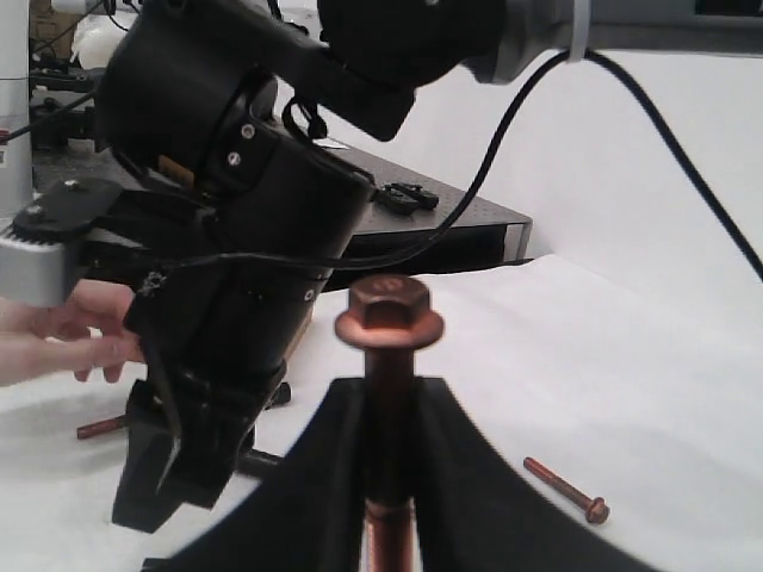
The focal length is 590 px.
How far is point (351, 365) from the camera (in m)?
0.567
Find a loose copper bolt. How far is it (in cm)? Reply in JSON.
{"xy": [566, 491], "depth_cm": 43.6}
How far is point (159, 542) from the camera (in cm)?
35.1
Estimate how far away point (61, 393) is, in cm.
46.5
